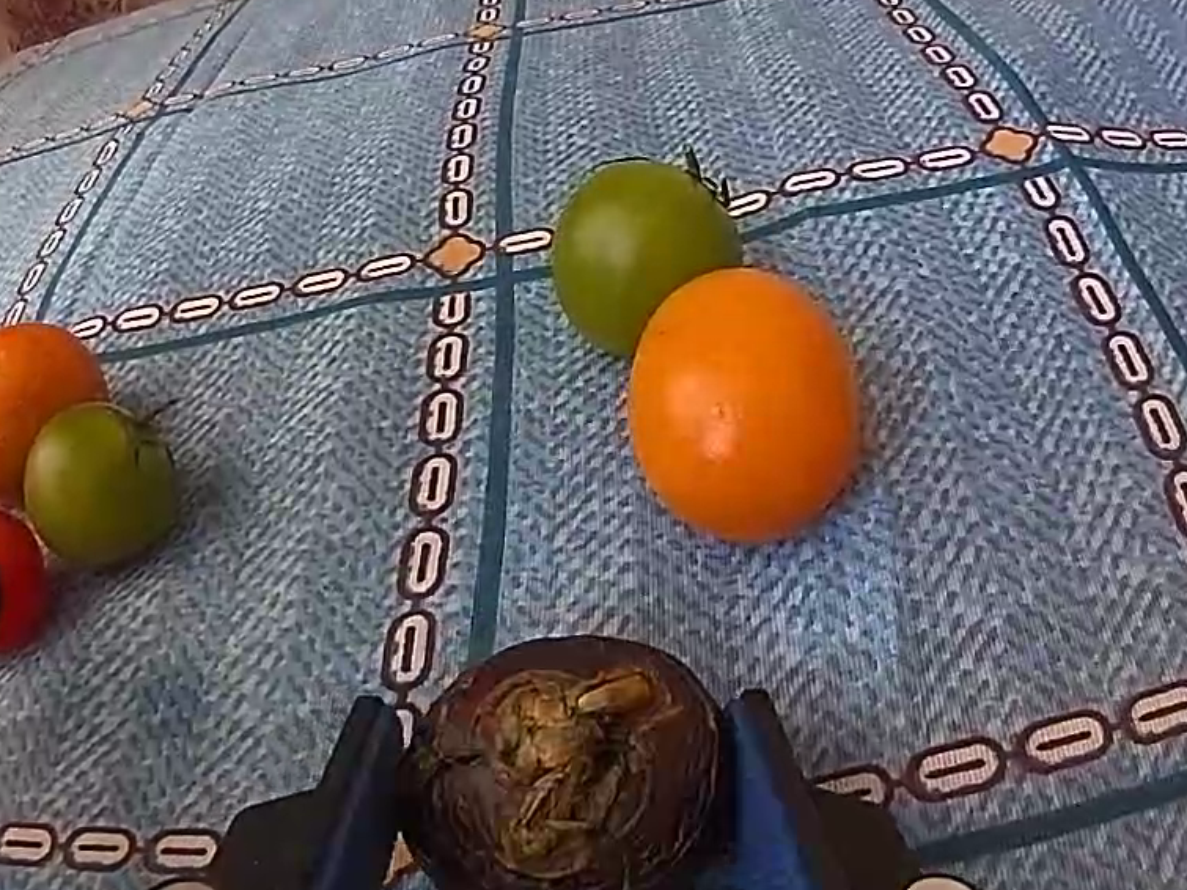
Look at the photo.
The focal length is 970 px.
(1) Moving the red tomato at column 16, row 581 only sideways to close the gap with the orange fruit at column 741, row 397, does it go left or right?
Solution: right
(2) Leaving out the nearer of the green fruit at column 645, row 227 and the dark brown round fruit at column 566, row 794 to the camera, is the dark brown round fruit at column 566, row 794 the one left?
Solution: no
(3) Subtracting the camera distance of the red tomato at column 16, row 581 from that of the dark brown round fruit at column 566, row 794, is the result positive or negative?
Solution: negative
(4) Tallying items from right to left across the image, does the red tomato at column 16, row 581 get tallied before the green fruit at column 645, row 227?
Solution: no
